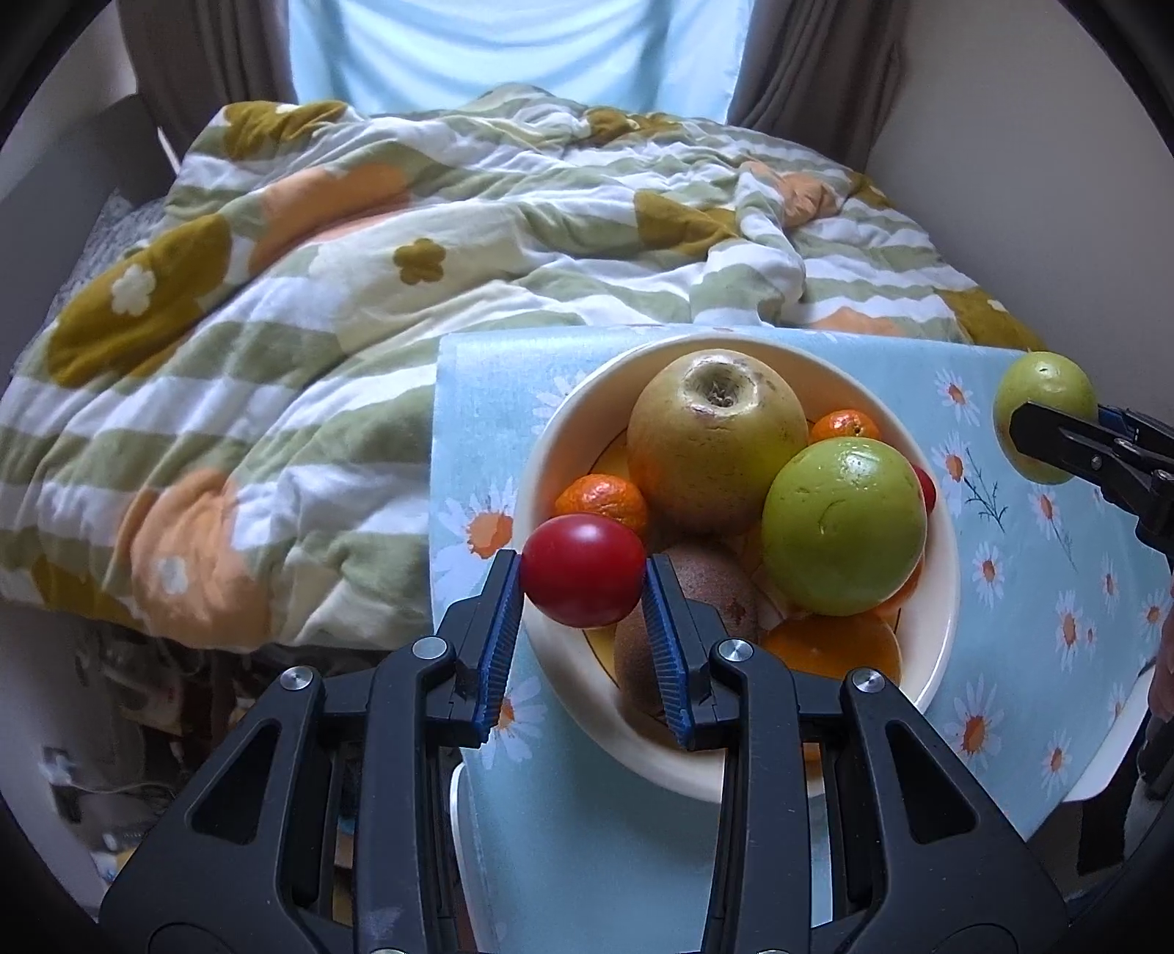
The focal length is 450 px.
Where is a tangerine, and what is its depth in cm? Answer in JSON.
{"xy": [605, 494], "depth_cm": 15.4}
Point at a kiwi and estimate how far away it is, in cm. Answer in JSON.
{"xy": [711, 577], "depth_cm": 14.0}
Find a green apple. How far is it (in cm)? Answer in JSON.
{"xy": [845, 511], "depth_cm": 10.2}
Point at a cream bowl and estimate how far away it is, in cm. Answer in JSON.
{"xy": [588, 422], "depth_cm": 18.1}
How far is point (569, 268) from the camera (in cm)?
54.3
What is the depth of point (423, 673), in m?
0.071
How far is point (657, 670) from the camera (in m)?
0.089
